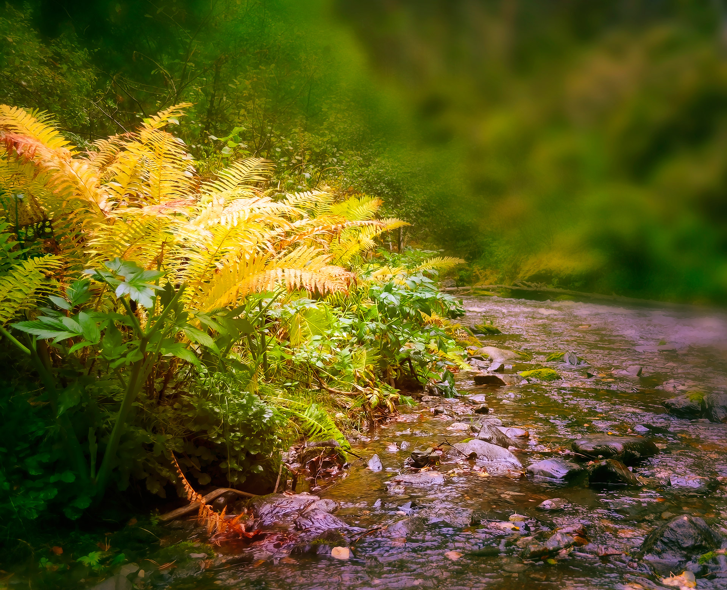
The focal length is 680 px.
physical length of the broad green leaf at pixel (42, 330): 0.6 ft
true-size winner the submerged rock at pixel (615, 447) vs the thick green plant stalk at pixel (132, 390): the thick green plant stalk
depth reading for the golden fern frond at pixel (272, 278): 7.7 ft
